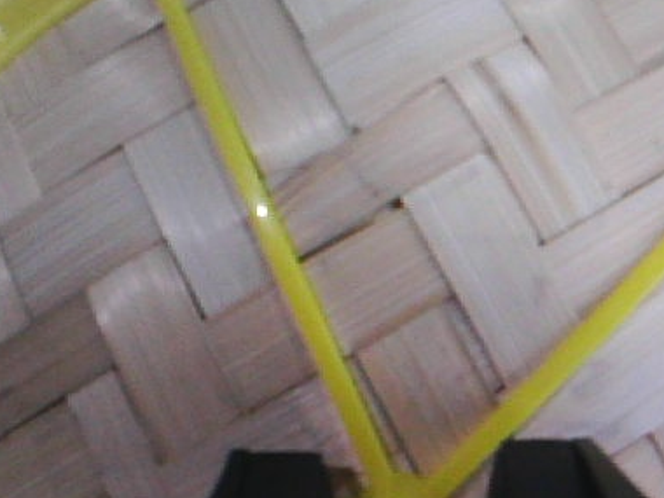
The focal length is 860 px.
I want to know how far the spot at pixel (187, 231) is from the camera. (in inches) 5.4 inches
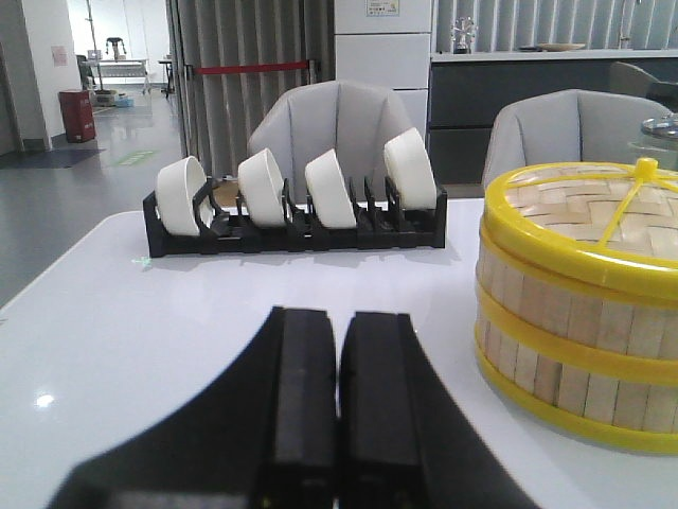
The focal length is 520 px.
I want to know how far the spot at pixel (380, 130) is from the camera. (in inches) 57.7 inches
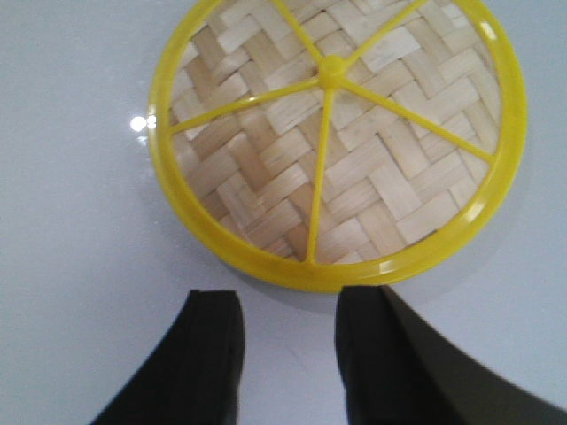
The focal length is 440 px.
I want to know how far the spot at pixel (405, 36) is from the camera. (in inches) 9.7 inches
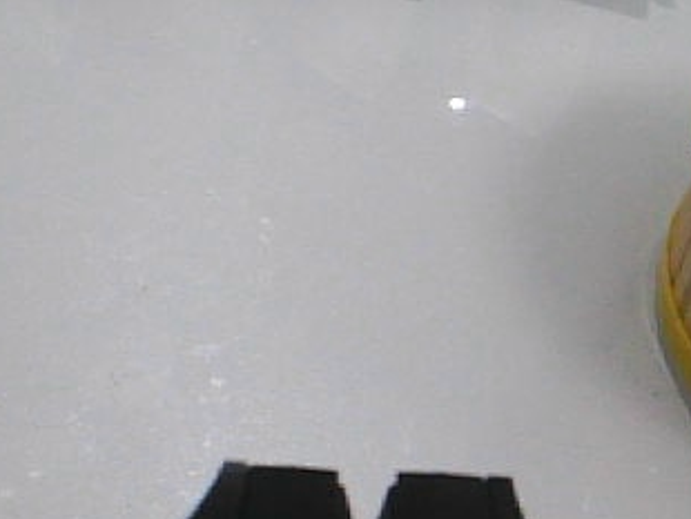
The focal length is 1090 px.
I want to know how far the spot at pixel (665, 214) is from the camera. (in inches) 18.7 inches
